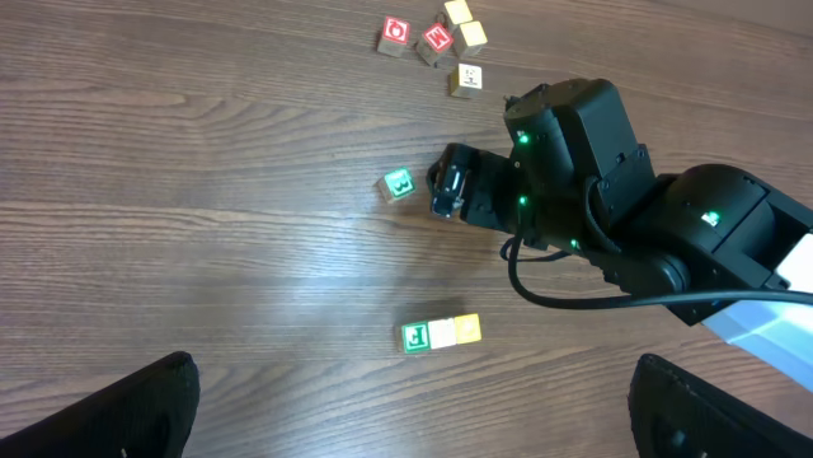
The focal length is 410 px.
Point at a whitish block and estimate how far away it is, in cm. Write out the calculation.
Position in the image: (466, 75)
Edge pixels: (466, 64), (466, 97)
Apparent span = 97 - 64 = 33 px
True span ≈ 3.9 cm
Distance = focal length · true span / apparent span = 410 · 3.9 / 33 = 48.5 cm
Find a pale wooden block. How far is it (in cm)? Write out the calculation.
Position in the image: (436, 40)
Edge pixels: (422, 55), (446, 31)
Apparent span = √((446 - 422)² + (55 - 31)²) = 34 px
True span ≈ 4.0 cm
Distance = focal length · true span / apparent span = 410 · 4.0 / 34 = 48.2 cm
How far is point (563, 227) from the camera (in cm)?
29.5
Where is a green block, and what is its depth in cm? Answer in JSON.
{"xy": [413, 331], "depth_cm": 44.3}
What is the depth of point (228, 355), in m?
0.414
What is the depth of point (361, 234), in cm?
47.2
